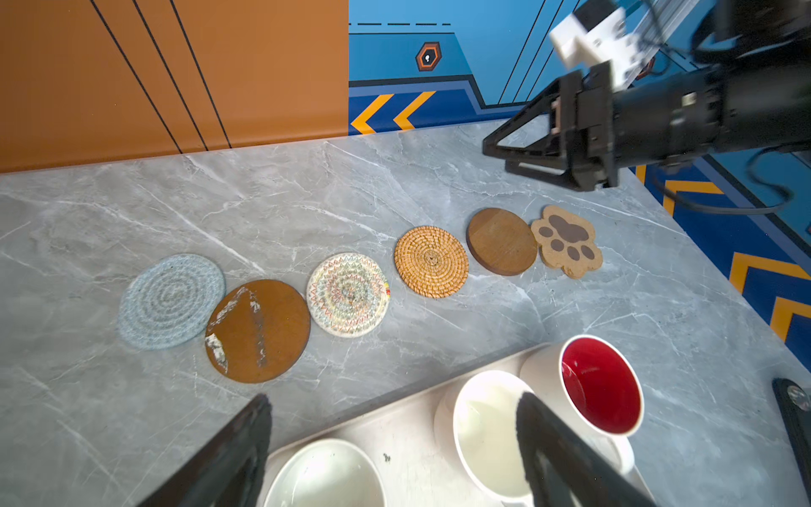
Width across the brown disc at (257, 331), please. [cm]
11.0 cm

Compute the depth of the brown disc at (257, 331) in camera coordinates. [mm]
320 mm

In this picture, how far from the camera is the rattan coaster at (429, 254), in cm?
40.9 cm

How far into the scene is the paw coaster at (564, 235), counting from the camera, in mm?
463 mm

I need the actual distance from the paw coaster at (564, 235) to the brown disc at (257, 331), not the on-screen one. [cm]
46.6 cm

